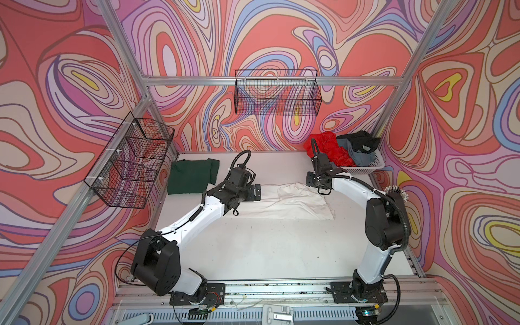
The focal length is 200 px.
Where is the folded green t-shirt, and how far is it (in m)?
(182, 178), 1.087 m
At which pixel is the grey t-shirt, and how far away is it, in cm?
(360, 158), 107.6 cm
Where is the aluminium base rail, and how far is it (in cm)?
(430, 304), 72.8 cm
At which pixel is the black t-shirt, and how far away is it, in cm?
(363, 142), 113.5 cm
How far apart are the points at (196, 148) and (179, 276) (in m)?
0.91
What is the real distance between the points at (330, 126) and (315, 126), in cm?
8.9
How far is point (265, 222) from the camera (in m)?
0.95
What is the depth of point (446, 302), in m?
0.74
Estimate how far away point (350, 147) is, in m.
1.12
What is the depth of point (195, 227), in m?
0.49
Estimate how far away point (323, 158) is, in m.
0.78
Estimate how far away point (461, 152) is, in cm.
66.5
